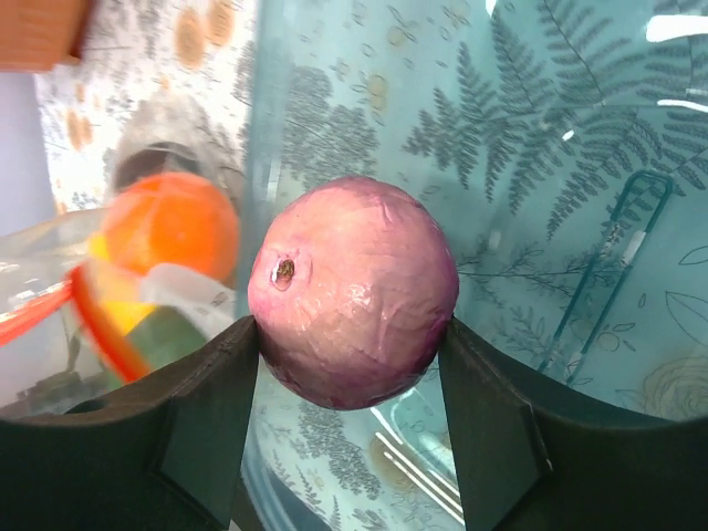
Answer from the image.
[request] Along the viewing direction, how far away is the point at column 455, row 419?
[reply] 12.4 centimetres
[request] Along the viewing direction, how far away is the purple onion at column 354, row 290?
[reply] 11.5 centimetres
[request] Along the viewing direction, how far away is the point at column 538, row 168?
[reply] 17.7 centimetres
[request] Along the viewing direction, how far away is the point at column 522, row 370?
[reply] 9.6 centimetres
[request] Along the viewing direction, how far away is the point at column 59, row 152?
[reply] 55.4 centimetres
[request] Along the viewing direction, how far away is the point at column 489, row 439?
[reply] 9.3 centimetres
